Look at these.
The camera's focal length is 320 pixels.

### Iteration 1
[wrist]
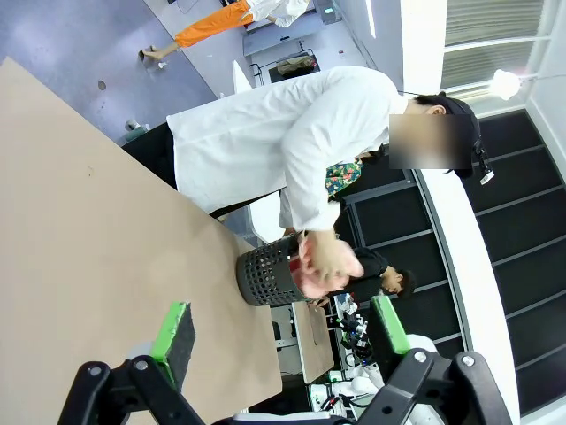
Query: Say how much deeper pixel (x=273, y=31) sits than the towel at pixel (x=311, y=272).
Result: Roughly 4.24 metres farther from the camera.
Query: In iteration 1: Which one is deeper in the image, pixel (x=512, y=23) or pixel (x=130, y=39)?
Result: It's pixel (x=512, y=23).
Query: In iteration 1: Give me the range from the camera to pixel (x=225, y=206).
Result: 1.03 metres, roughly.

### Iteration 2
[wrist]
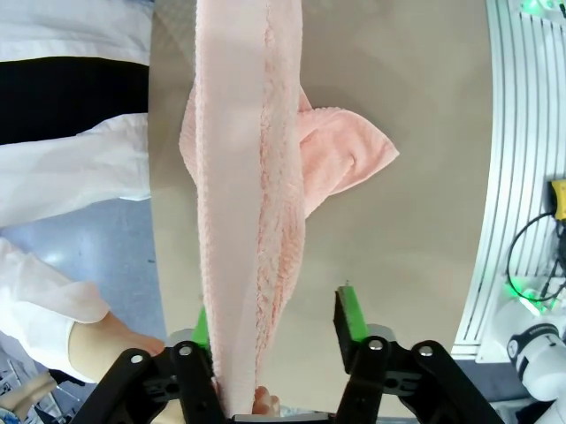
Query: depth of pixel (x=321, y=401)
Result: Roughly 0.61 metres from the viewpoint.
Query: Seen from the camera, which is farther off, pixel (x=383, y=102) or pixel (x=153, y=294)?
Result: I'd go with pixel (x=153, y=294).
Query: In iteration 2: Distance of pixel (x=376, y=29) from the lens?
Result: Close to 0.42 metres.
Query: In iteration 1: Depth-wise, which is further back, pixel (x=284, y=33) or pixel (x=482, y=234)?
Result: The farther one is pixel (x=284, y=33).
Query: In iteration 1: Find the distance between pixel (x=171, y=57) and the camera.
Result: Pixel (x=171, y=57) sits about 2.93 metres away.
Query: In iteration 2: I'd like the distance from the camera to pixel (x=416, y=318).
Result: Approximately 0.52 metres.
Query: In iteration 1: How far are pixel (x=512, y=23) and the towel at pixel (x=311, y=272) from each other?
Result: About 4.22 metres, straight-line.
